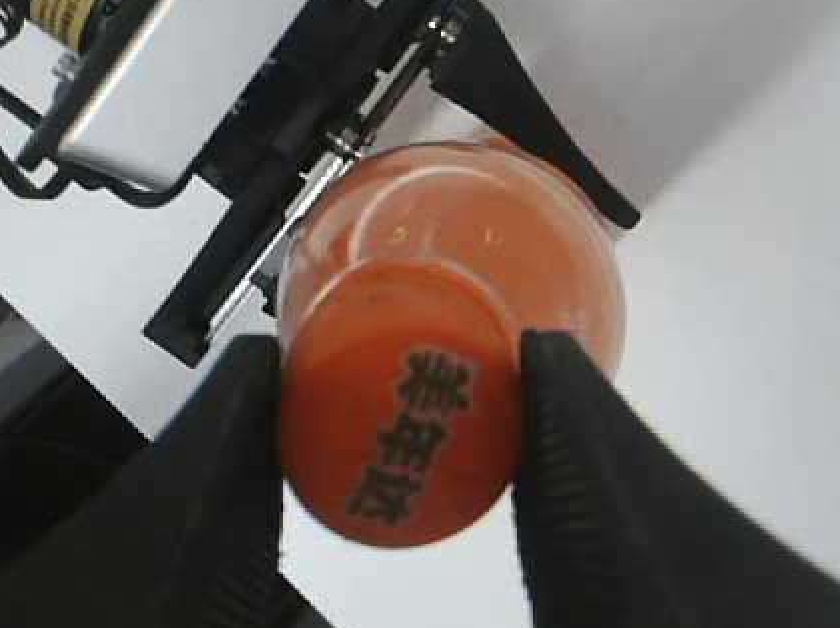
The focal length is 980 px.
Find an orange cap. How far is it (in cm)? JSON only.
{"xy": [402, 405], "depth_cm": 10.6}
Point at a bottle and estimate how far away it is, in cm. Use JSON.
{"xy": [376, 280], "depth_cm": 11.3}
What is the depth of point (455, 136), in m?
0.342
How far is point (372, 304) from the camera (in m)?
0.109
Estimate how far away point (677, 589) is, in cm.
6.9
